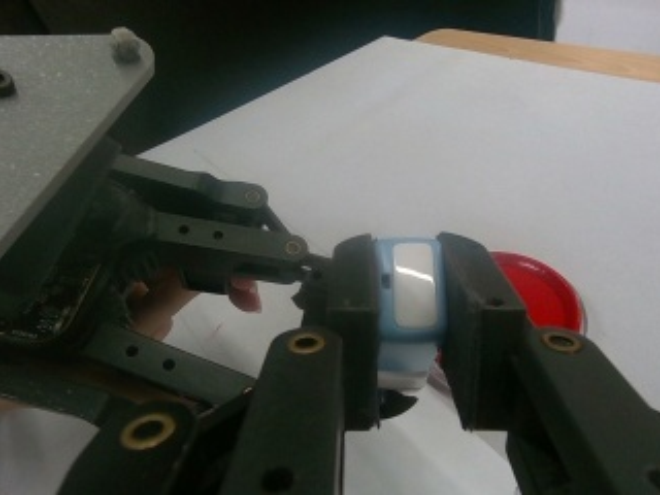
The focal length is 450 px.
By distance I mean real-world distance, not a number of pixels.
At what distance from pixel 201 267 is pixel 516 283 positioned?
14.8cm

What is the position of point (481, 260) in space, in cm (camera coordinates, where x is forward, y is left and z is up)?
(8.8, -3.1, -0.3)

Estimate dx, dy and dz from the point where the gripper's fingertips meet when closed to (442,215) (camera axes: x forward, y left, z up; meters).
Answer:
(0.174, -0.055, 0.027)

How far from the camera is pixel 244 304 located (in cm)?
17.2

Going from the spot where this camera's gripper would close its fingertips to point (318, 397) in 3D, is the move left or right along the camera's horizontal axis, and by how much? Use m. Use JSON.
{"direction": "left", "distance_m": 0.019}

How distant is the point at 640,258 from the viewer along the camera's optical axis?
21.8cm

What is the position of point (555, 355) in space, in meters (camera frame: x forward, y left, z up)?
(0.064, -0.034, -0.016)

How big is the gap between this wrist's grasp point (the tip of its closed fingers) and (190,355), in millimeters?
61

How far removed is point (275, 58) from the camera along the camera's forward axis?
0.864 metres

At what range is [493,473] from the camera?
165 millimetres

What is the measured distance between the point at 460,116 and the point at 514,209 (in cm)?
13.6

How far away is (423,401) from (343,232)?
13.5 centimetres

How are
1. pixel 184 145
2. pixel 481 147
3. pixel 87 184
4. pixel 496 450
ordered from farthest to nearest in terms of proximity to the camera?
pixel 184 145, pixel 481 147, pixel 496 450, pixel 87 184

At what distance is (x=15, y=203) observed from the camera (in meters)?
0.080

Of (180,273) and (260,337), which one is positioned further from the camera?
(260,337)

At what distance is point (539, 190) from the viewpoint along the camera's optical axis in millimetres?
278

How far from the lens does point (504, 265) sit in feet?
0.728

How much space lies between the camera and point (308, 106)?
462 millimetres

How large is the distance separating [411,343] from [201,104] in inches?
33.80

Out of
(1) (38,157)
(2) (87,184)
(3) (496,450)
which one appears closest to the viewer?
(1) (38,157)

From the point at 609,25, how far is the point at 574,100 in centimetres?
141.5

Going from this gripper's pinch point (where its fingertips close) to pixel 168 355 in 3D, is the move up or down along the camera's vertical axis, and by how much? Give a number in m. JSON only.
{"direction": "down", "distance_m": 0.022}

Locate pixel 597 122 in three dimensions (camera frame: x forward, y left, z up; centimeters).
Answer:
(31.7, -19.9, 9.3)

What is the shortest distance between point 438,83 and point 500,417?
0.412 m

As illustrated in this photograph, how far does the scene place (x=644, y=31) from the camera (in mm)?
1343

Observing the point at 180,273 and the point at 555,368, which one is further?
the point at 180,273
